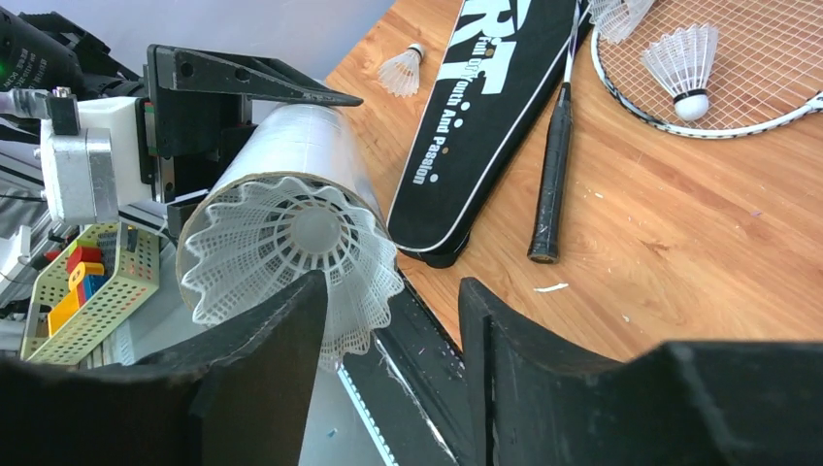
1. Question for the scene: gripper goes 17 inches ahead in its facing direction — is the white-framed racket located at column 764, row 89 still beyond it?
Nope.
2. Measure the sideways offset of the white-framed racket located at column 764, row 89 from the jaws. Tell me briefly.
Around 13.0 inches to the right.
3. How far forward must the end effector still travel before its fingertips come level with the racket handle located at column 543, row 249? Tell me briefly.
Looks like 6.4 inches.
